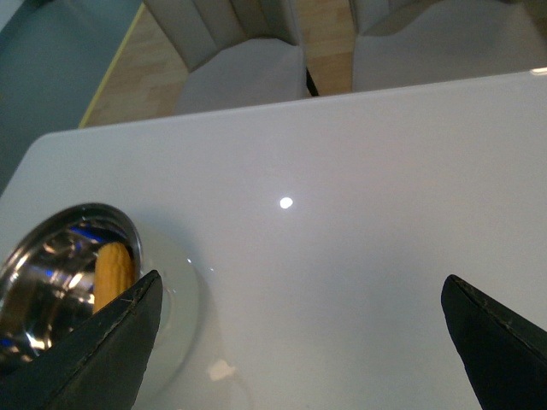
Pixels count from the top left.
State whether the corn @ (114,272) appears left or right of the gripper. left
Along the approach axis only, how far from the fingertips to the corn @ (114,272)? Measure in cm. ~24.0 centimetres
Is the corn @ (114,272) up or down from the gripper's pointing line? down
